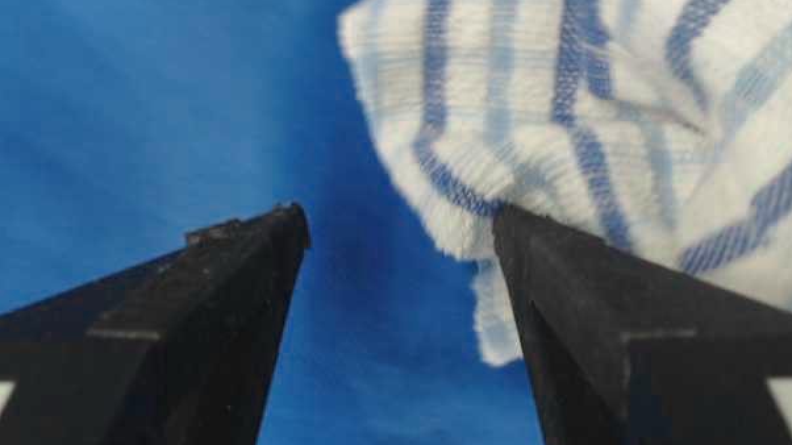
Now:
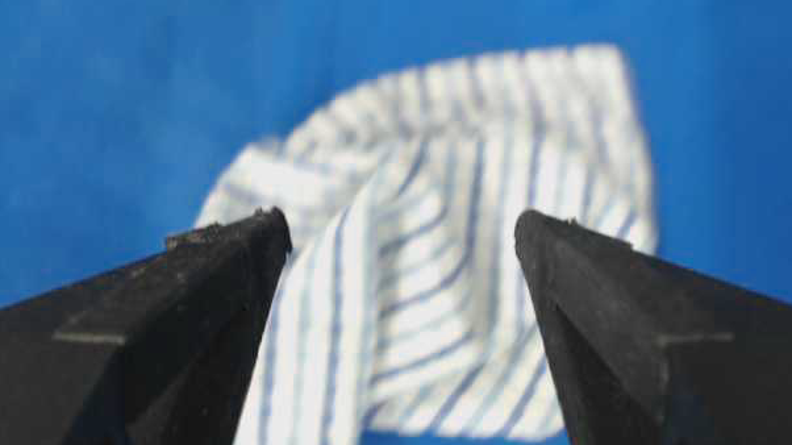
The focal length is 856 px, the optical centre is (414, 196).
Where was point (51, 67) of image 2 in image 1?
out of view
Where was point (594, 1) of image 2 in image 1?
out of view
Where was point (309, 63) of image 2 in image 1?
out of view
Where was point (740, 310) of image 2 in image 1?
on the gripper
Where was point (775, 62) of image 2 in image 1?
out of view
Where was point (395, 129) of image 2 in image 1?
out of view
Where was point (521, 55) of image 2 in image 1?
out of view
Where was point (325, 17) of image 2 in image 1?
out of view
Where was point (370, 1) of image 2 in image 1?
out of view
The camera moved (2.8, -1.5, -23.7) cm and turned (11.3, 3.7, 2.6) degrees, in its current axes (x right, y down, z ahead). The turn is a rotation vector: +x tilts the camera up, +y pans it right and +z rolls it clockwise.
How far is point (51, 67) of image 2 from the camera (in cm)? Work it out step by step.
In image 1: out of view, so can't triangulate
Depth by eye ≈ 44.2 cm
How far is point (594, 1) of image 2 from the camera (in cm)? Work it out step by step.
In image 1: out of view, so can't triangulate
Depth by eye ≈ 46.5 cm
